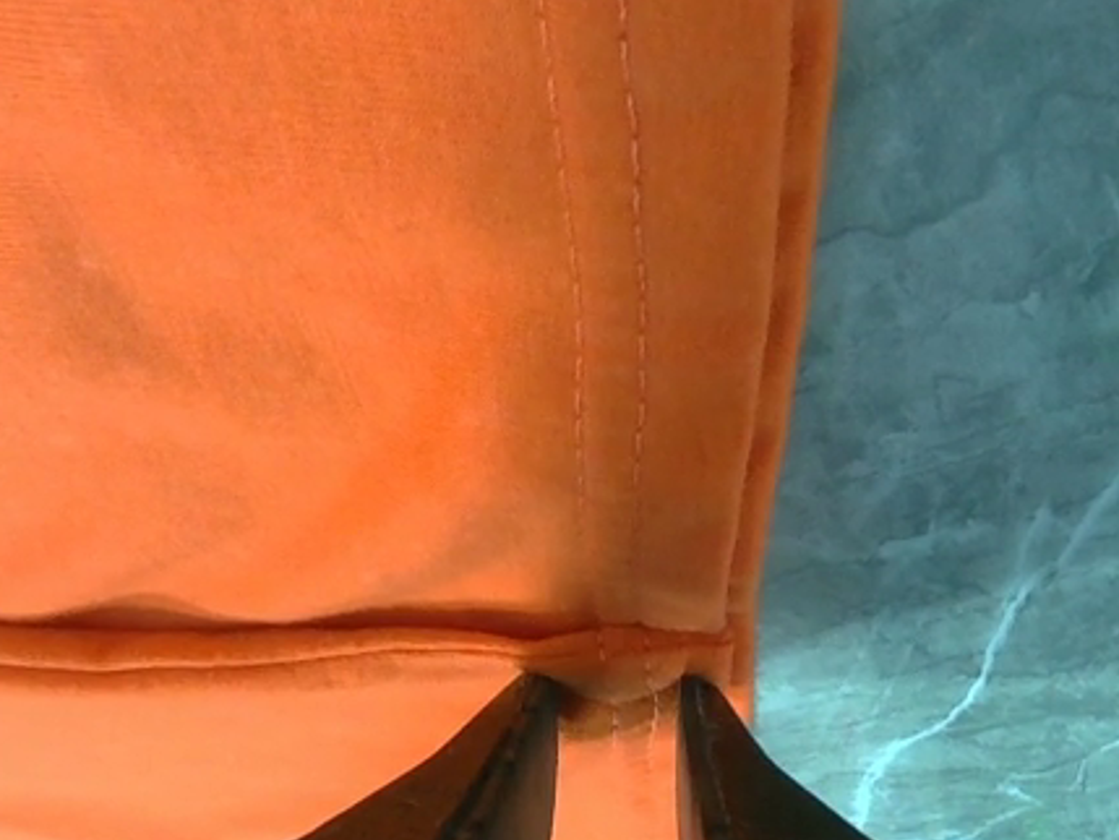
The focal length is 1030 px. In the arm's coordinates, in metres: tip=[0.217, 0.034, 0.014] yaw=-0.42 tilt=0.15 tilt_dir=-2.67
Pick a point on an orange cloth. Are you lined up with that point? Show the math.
Orange cloth: pixel (301, 324)
Where the gripper would land: (612, 693)
Gap right in the picture ≈ -0.028 m
Gap up in the picture ≈ 0.067 m
Picture right, in the arm's axes = (cos(yaw), sin(yaw)) = (cos(-0.42), sin(-0.42)) = (0.913, -0.408)
Picture up, in the arm's axes = (-sin(yaw), cos(yaw)) = (0.408, 0.913)
Move = gap right * picture right + gap up * picture up = -0.028 * (0.913, -0.408) + 0.067 * (0.408, 0.913) = (0.002, 0.073) m
Target = tip + move = (0.217, 0.034) + (0.002, 0.073) = (0.219, 0.107) m
Length of the move = sqrt(0.002^2 + 0.073^2) = 0.073 m
Lined up (within 0.02 m)? 0.073 >= 0.02, so no
